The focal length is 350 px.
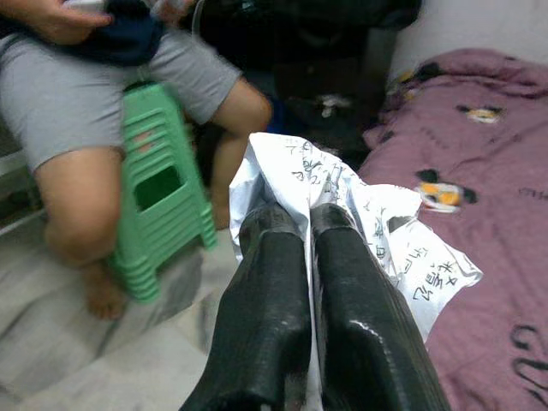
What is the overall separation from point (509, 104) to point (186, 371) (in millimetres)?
1163

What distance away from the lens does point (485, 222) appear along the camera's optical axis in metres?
0.62

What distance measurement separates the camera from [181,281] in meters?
1.10

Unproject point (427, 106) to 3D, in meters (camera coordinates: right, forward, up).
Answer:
(0.447, 1.012, 0.279)

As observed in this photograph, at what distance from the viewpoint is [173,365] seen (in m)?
0.89

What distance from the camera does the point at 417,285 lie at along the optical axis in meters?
0.11

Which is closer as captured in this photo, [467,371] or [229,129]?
[467,371]

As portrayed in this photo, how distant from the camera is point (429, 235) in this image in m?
0.12

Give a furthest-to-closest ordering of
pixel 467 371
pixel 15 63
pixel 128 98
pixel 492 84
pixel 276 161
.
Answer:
pixel 492 84
pixel 128 98
pixel 15 63
pixel 467 371
pixel 276 161

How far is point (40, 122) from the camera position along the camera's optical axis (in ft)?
2.01

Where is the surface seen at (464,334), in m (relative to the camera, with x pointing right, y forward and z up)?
(0.239, 0.437, -0.166)

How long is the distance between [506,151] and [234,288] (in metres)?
0.93

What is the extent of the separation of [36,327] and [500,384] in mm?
1107

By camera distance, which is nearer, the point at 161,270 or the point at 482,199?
the point at 482,199

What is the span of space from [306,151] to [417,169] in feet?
2.37

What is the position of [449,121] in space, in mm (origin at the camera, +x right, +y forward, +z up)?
(468, 929, 217)

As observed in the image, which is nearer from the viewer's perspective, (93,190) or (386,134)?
(93,190)

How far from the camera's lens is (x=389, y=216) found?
0.11 meters

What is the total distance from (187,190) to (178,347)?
1.388ft

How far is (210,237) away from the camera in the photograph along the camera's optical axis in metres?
1.15

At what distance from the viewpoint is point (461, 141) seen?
2.768ft

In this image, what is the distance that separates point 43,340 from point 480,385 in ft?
3.43

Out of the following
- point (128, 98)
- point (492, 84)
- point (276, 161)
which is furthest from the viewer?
point (492, 84)
